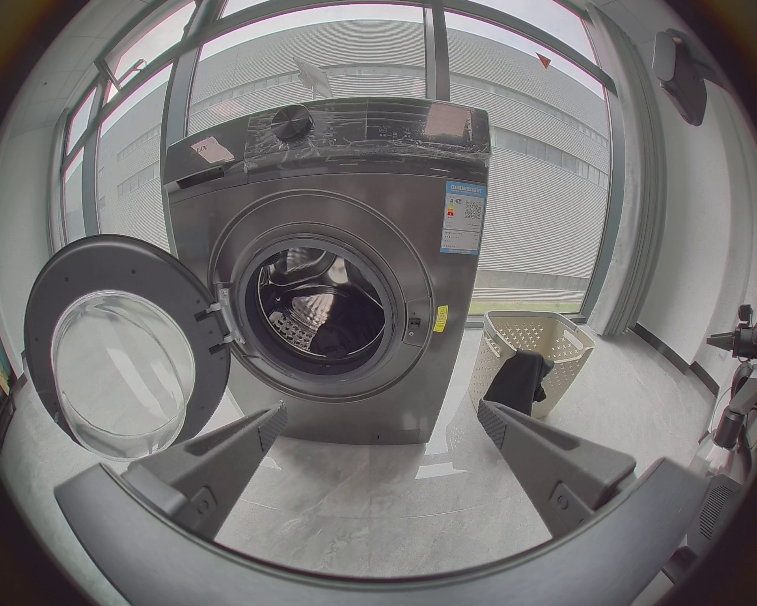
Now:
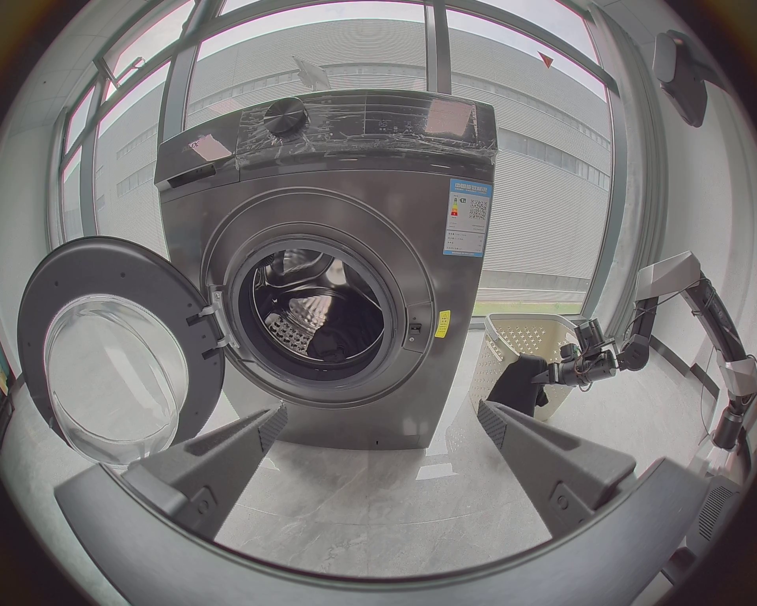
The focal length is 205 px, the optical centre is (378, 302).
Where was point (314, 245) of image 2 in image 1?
[318, 244]
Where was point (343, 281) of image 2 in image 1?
[345, 279]
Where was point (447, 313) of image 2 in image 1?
[445, 308]
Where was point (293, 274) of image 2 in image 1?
[296, 273]
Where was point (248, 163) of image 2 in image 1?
[256, 167]
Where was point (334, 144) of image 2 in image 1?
[338, 149]
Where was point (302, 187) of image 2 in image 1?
[307, 189]
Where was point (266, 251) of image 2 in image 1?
[272, 250]
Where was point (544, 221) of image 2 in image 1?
[543, 221]
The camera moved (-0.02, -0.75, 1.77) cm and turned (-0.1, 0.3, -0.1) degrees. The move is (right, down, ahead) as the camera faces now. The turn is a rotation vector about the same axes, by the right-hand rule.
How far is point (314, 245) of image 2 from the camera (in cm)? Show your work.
Same point in image 1: (318, 244)
Lens distortion: small
With the camera's turn undone = (318, 244) rotated by (0.1, -0.3, 0.1) degrees = (317, 243)
Shift in x = 317 - 314 = 3 px, too small to triangulate
Depth ≈ 29.6 cm
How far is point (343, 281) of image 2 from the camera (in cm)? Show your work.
Same point in image 1: (345, 279)
Lens distortion: small
With the camera's turn undone = (345, 279) rotated by (0.1, -0.3, 0.1) degrees = (344, 279)
Shift in y = 279 - 281 = -2 px, too small to triangulate
Depth ≈ 59.5 cm
